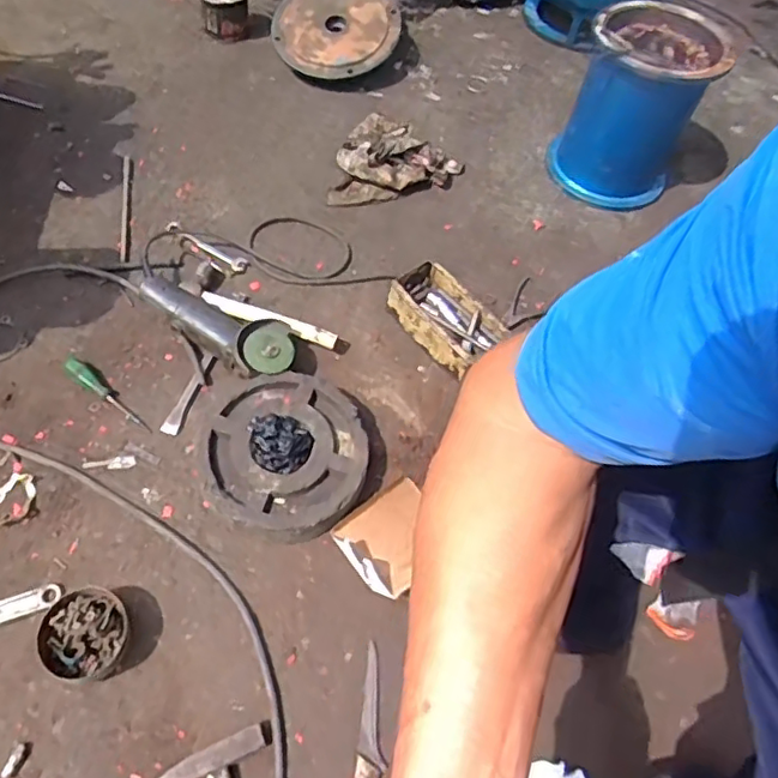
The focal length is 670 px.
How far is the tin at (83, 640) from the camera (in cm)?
82.7
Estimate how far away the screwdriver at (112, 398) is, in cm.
106.2
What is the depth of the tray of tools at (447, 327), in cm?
115.6
